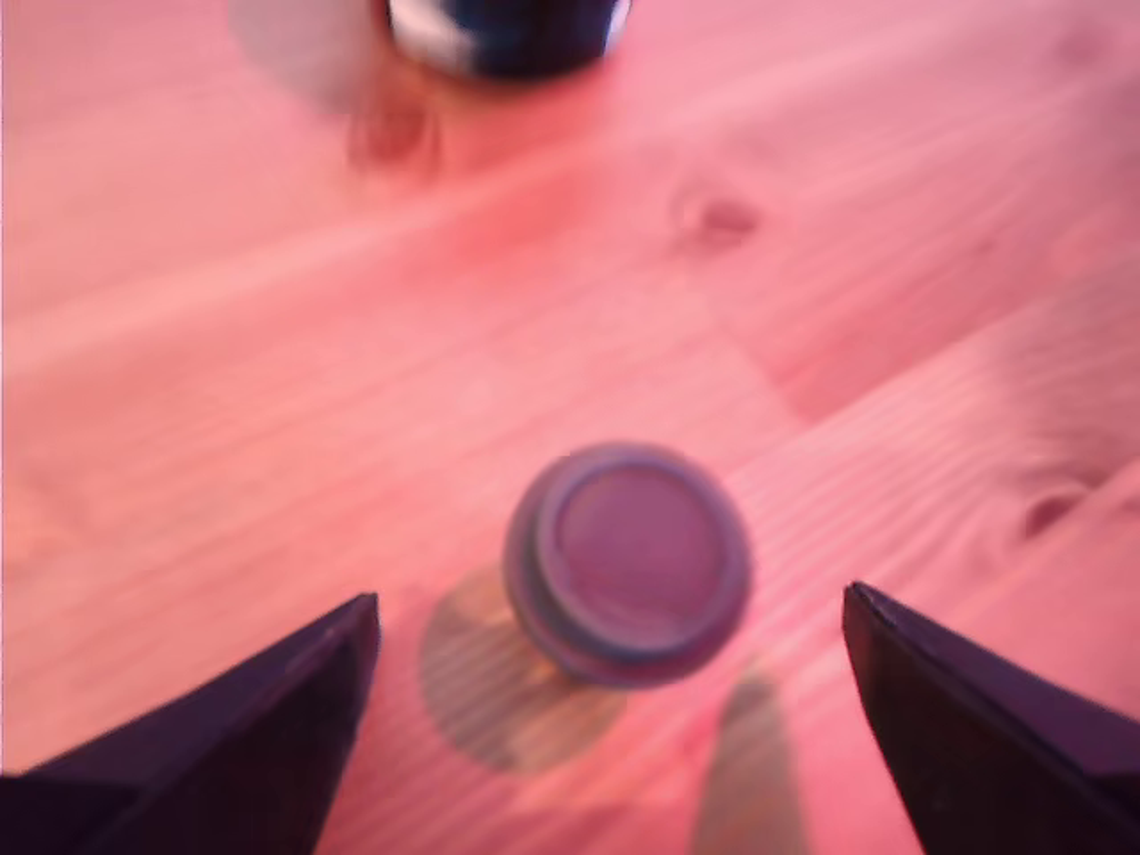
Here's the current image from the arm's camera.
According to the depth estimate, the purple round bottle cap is 10.8cm from the camera.
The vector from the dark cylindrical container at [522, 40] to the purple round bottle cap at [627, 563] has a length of 14.3cm.
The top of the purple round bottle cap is 4.4cm above the tabletop.
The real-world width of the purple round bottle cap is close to 3.3cm.
